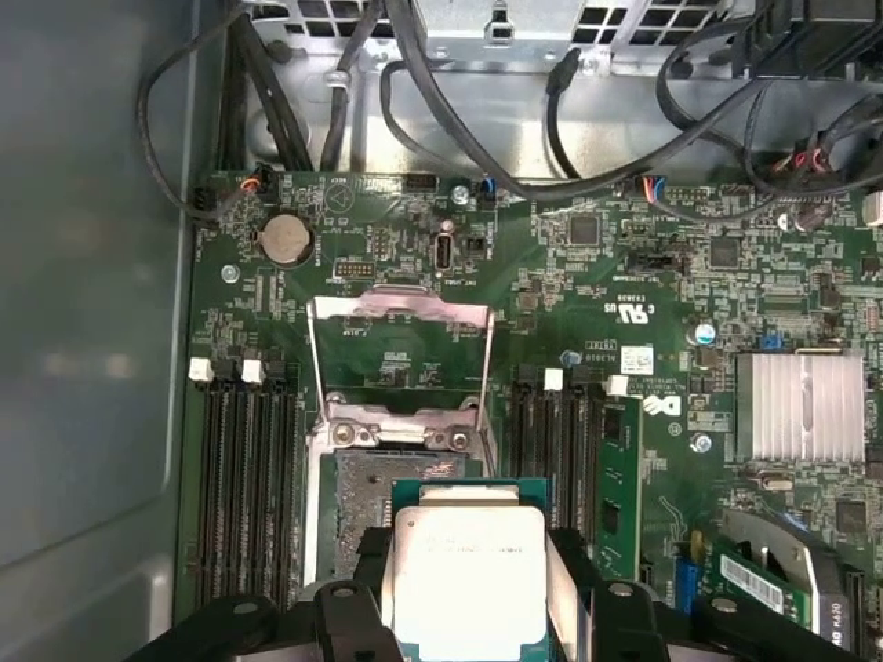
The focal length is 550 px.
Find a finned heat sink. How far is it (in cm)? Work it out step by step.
Pixel: (794, 406)
Edge pixels: (737, 407), (864, 407)
Apparent size = 864 - 737 = 127 px
Physical size ≈ 4.6 cm
Distance from the camera = focal length * physical size / apparent size = 550 * 4.6 / 127 = 19.9 cm
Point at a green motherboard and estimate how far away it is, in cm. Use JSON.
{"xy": [621, 276], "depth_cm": 22.5}
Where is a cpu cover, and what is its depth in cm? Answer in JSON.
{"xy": [402, 305], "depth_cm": 22.3}
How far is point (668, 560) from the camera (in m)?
0.218
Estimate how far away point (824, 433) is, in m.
0.208
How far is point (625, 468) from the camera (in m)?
0.194
